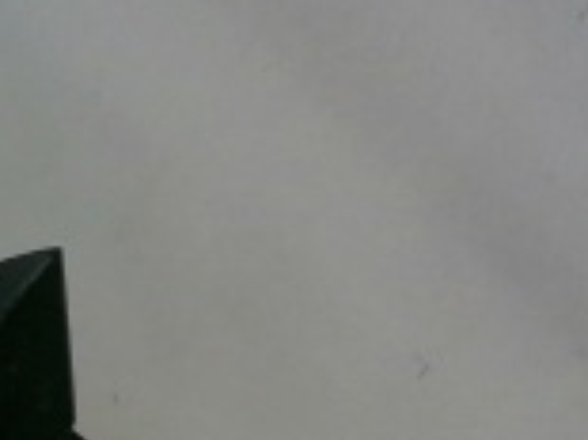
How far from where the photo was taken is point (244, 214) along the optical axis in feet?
0.92

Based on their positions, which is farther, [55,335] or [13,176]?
[13,176]

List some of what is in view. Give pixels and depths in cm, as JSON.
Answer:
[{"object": "bare mat", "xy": [331, 43], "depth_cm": 27.2}]

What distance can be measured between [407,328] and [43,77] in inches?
5.89

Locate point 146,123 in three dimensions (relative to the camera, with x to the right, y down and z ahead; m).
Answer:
(-0.050, -0.032, 0.278)

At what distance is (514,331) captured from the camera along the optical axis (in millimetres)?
278

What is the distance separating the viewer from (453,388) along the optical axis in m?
0.28

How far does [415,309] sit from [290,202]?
0.06 meters

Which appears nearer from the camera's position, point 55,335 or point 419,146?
point 55,335

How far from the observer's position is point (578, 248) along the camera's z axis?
274 millimetres

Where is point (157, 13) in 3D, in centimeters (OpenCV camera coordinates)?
(-4.5, -6.8, 27.4)

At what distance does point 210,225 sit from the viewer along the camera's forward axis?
0.28 meters

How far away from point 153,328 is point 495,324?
11.7 centimetres

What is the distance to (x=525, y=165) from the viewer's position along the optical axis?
27.2 centimetres

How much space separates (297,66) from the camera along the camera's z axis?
27.3 centimetres

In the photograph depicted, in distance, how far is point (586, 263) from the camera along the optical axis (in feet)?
0.90

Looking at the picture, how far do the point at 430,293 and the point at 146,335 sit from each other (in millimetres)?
99
